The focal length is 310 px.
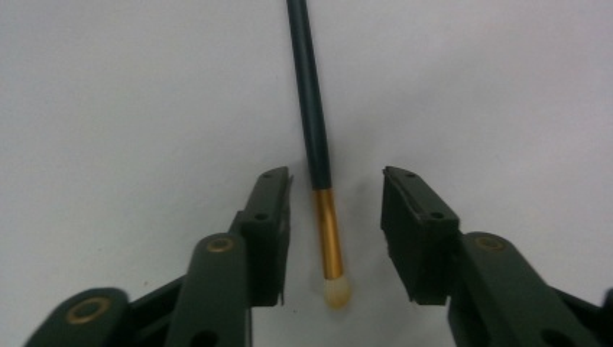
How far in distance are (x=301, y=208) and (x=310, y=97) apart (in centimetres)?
4.3

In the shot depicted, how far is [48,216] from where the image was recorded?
0.117m

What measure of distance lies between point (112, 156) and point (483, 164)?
0.144m

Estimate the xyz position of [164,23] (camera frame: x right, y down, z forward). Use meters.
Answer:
(-0.050, -0.052, 0.109)

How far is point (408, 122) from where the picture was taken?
121 millimetres

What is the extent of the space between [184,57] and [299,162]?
0.184 ft

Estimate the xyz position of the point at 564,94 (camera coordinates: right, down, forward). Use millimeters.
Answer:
(103, -32, 124)

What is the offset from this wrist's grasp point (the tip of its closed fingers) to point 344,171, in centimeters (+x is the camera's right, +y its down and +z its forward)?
(0.5, -0.8, 0.9)

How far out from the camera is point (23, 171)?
11.3 cm

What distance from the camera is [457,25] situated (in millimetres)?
117

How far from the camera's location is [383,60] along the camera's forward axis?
11.7 cm

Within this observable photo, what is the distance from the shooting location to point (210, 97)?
114mm

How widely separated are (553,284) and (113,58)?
0.661 feet

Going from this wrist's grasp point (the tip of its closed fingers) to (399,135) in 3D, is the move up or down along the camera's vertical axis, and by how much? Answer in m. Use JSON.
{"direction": "up", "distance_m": 0.022}

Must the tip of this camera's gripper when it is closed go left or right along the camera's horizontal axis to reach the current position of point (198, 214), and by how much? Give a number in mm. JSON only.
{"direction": "left", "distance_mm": 51}

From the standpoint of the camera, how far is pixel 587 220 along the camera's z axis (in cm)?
13.5

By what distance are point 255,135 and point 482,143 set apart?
0.090 m

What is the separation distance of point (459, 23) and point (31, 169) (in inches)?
6.56

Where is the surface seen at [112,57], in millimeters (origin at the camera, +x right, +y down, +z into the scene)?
(-68, -41, 109)

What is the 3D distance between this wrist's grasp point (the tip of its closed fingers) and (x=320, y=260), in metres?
0.032

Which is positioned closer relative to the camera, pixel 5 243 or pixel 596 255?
pixel 5 243

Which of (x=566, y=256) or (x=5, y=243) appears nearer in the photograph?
(x=5, y=243)

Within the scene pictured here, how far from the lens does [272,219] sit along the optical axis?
0.234ft

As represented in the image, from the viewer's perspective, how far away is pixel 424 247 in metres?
0.072
